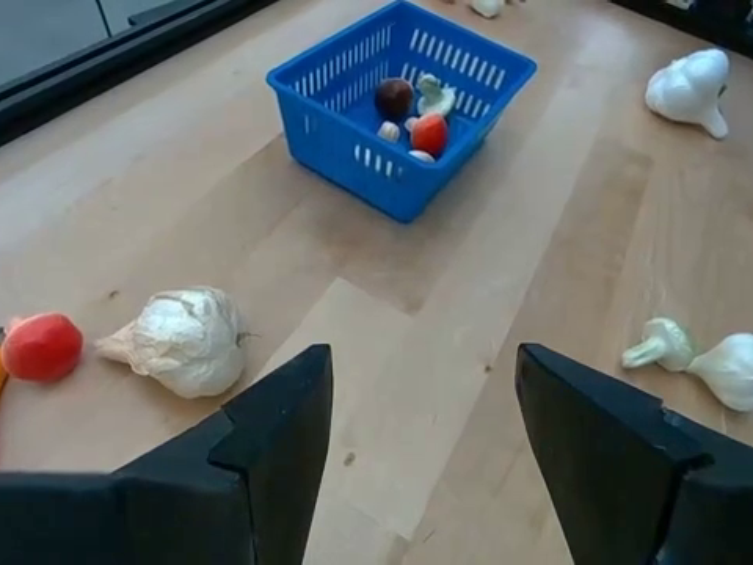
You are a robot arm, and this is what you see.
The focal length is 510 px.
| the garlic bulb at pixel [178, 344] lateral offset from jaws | left by 3 inches |
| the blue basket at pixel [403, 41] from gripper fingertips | 13 inches |
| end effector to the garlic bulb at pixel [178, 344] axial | 3 inches |
